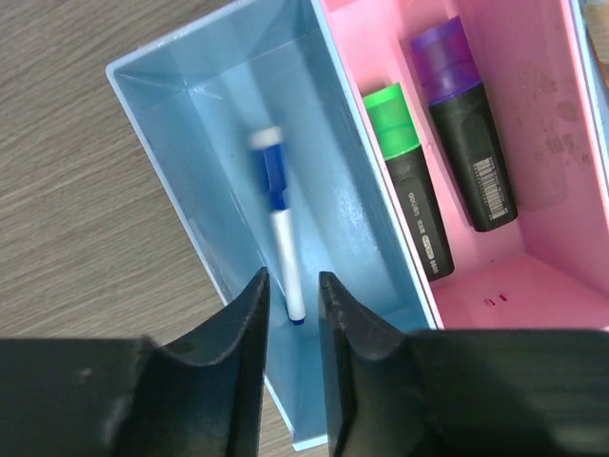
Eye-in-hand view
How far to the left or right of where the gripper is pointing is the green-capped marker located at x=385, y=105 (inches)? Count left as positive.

-1.7

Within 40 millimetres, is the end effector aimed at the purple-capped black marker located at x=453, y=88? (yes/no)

No

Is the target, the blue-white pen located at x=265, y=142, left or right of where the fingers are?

left

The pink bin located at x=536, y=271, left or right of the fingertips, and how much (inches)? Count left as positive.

-4.8

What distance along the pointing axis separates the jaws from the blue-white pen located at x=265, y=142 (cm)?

8.0

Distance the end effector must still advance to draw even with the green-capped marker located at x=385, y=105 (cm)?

7.6

